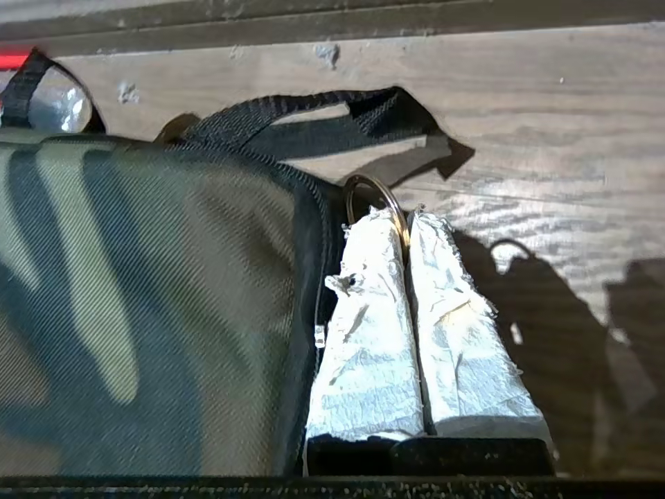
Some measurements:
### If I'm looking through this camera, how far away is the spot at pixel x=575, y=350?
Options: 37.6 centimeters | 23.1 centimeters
23.1 centimeters

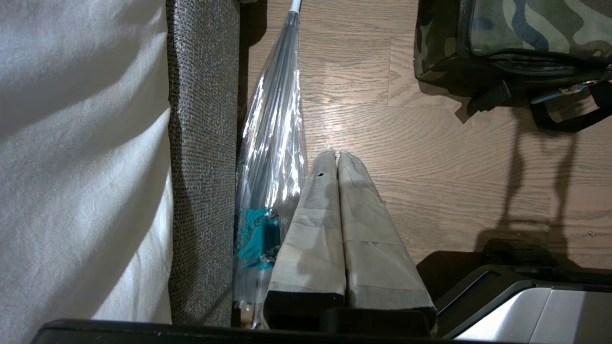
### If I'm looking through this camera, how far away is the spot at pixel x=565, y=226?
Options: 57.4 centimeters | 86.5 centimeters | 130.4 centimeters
57.4 centimeters

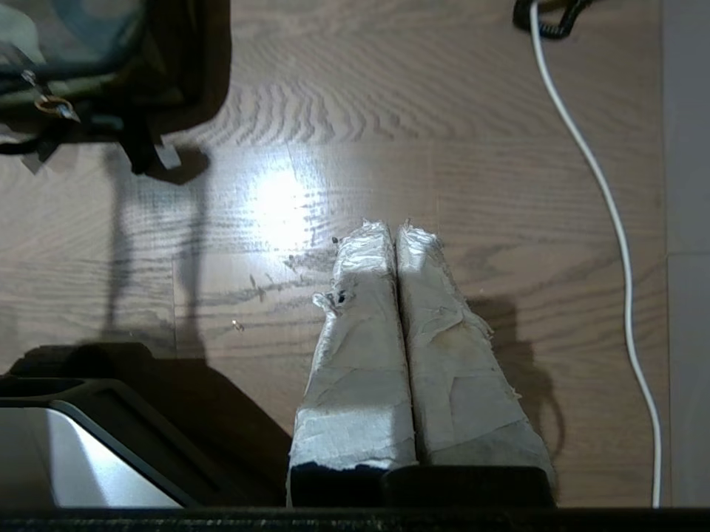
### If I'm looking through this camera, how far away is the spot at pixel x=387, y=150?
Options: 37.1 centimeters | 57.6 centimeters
57.6 centimeters

